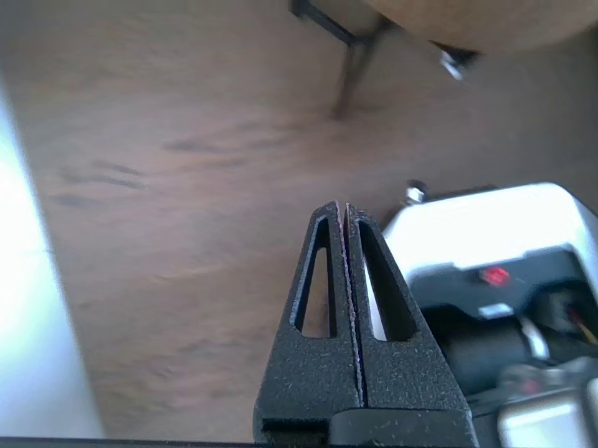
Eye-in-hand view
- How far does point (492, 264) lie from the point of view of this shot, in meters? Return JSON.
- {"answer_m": 0.585}
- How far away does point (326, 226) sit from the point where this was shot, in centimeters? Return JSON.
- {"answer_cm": 11.2}
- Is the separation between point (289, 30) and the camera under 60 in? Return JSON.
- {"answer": true}
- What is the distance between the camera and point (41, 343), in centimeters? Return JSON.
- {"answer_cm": 71.1}
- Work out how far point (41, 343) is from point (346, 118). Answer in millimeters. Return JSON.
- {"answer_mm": 704}
